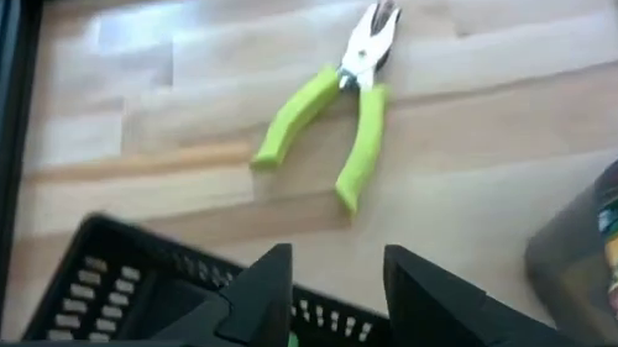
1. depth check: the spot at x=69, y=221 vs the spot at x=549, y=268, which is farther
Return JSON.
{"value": "spot at x=69, y=221"}
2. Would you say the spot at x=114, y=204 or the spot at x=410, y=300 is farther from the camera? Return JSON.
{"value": "spot at x=114, y=204"}
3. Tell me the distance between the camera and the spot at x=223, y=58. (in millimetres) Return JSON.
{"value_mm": 269}
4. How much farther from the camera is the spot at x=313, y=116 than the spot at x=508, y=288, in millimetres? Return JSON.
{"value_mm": 46}
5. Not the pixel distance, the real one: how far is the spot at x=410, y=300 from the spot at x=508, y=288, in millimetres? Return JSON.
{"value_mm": 142}
